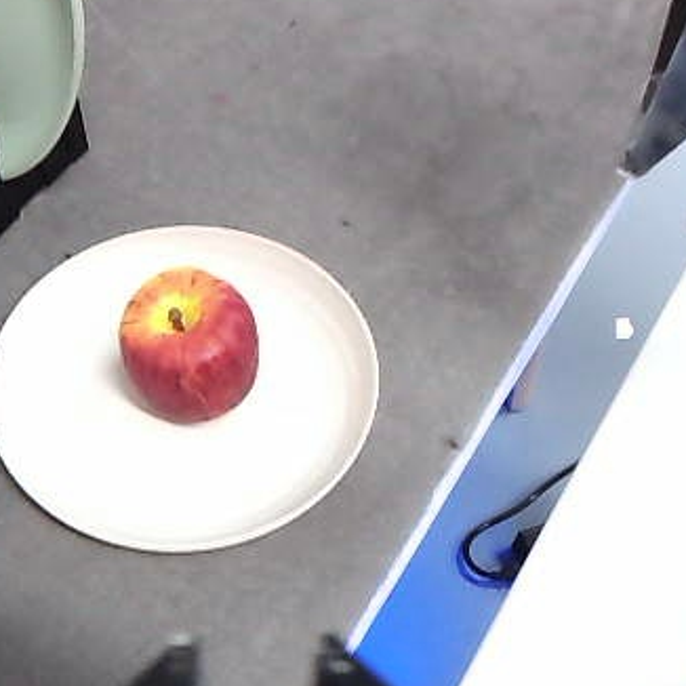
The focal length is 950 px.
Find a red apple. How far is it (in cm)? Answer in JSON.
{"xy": [188, 327], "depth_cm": 45.9}
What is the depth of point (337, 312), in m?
0.524
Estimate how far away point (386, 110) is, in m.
0.617
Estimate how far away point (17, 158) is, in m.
0.553
